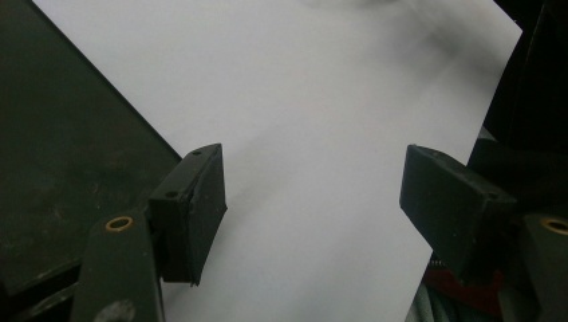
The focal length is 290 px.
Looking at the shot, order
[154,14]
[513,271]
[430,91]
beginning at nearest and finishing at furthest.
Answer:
[513,271] → [154,14] → [430,91]

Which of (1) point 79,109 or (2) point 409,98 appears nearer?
(1) point 79,109

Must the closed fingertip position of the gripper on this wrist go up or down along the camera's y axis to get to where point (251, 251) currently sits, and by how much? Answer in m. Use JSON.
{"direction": "down", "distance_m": 0.036}

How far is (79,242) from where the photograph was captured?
10.3 centimetres

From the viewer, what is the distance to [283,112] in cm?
18.4

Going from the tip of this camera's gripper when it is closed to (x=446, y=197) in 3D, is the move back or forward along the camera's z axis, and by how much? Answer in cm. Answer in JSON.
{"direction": "back", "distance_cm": 3.3}

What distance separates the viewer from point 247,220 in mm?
145

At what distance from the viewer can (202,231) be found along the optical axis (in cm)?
7.9

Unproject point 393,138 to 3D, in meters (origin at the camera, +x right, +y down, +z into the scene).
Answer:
(0.082, -0.017, 0.219)

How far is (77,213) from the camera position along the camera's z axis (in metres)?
0.106

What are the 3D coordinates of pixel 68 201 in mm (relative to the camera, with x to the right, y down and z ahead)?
(-80, 15, 107)

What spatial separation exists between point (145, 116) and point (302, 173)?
0.292ft

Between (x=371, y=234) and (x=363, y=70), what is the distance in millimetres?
136

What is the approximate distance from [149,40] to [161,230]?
137 millimetres

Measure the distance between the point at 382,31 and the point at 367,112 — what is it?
110 mm

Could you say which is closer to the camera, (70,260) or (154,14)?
(70,260)

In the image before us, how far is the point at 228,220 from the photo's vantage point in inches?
5.54

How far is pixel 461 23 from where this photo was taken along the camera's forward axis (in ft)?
1.215

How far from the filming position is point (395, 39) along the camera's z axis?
11.15 inches

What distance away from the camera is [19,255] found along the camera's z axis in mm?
95

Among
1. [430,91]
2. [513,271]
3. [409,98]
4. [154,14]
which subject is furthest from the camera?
[430,91]

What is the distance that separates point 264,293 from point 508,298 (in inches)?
3.78

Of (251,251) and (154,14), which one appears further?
(154,14)

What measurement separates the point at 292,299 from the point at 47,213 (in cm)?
10.6

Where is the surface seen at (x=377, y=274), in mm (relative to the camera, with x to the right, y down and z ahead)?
(53, 64, 164)

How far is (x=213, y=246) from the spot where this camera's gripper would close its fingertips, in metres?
0.056

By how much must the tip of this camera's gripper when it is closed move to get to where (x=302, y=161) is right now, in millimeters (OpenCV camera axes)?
(1, -7, 60)
